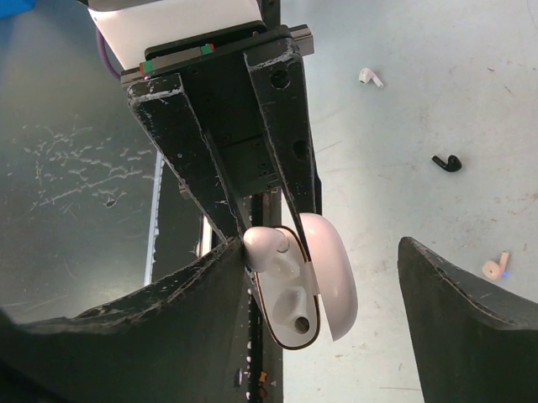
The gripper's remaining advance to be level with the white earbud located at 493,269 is 8.3 centimeters.
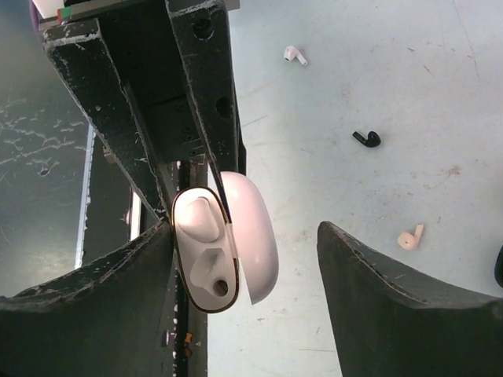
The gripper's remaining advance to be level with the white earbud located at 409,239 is 8.9 centimeters.
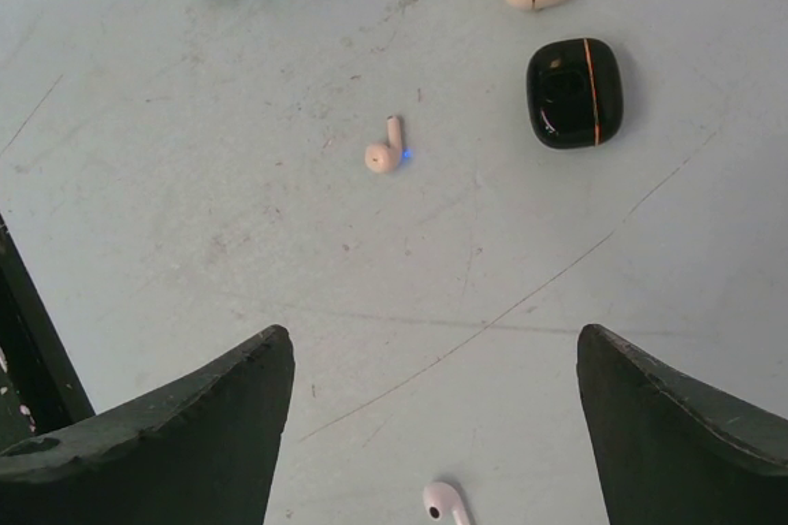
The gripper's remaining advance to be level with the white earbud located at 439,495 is 1.4 centimeters.
